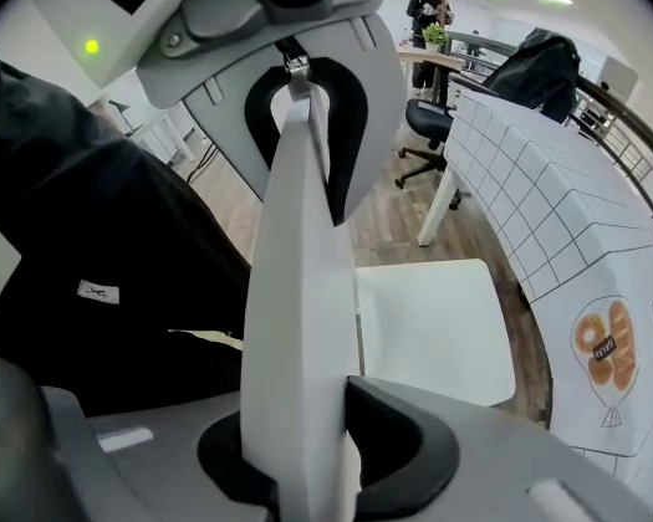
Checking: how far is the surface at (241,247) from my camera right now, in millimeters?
1171mm
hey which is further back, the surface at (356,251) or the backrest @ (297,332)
The surface at (356,251)
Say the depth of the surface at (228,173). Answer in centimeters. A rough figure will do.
168cm
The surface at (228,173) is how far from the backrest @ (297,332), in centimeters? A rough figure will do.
209cm
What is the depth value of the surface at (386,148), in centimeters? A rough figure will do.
9cm
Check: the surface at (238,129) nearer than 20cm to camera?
Yes
